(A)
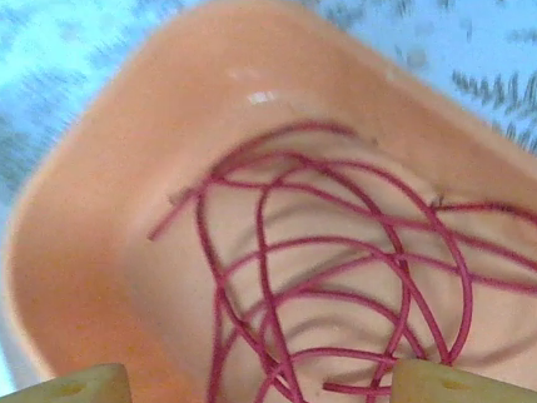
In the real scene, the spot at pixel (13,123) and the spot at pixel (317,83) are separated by 197 mm, point to point.
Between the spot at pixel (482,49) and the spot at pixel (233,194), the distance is 130 mm.
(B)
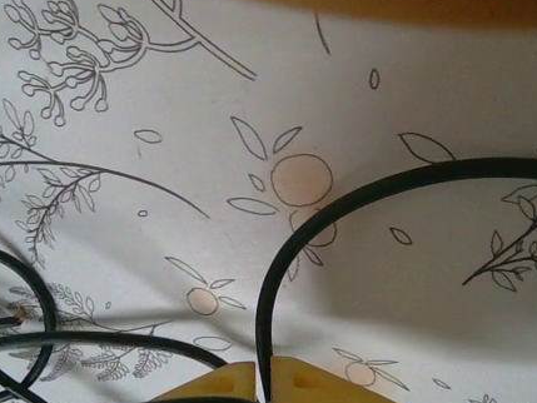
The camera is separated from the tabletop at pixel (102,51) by 102 mm.
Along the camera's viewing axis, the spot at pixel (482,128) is 80 mm out.
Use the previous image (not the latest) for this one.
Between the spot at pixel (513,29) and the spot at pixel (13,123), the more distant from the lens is the spot at pixel (13,123).
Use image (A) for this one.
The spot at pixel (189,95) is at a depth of 220 mm.
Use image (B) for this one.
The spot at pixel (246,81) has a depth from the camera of 92 mm.
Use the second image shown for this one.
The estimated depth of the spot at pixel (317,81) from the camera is 87 mm.
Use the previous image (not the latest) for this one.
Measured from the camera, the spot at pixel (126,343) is 218 mm away.
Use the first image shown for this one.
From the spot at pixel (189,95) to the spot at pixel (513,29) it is 146 mm.
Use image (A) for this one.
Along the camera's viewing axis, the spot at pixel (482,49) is 217 mm out.
